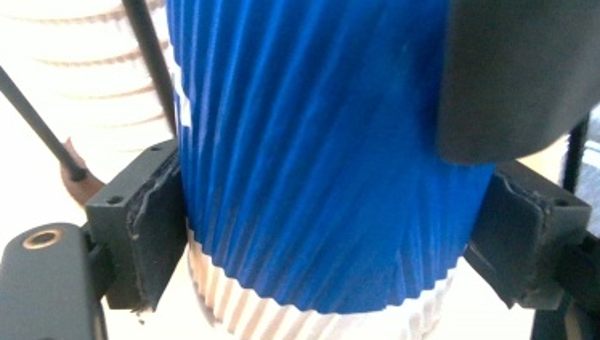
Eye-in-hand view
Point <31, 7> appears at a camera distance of 10.4 cm.
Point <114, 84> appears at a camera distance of 12.6 cm.
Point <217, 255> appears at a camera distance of 6.9 cm.
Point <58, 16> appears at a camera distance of 10.5 cm.
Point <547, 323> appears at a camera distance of 14.6 cm.
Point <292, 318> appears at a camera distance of 6.6 cm.
